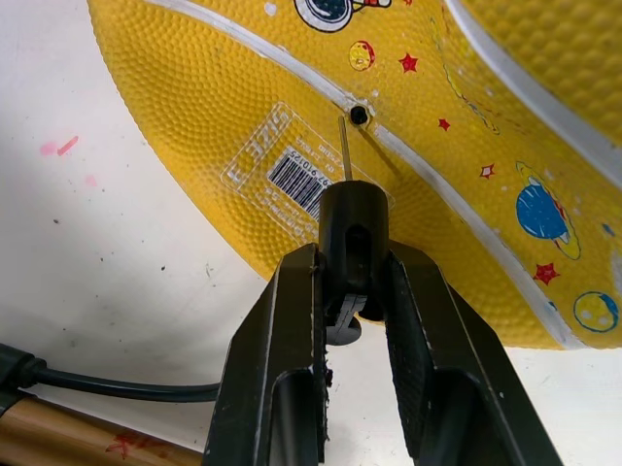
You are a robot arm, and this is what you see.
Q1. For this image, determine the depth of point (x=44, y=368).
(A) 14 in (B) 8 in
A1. (B) 8 in

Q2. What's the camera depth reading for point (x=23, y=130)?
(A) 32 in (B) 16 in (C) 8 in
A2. (C) 8 in

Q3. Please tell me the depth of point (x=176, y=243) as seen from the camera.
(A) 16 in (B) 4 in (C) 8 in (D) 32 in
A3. (C) 8 in

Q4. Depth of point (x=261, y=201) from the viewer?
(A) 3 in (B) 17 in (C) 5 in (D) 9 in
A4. (C) 5 in

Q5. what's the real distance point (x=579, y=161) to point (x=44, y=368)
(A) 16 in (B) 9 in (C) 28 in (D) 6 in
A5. (B) 9 in

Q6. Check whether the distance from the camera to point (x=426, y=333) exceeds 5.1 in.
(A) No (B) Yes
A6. (A) No

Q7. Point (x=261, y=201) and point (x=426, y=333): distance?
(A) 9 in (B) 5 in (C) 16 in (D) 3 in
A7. (D) 3 in

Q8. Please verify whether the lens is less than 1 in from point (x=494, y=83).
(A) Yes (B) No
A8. (B) No

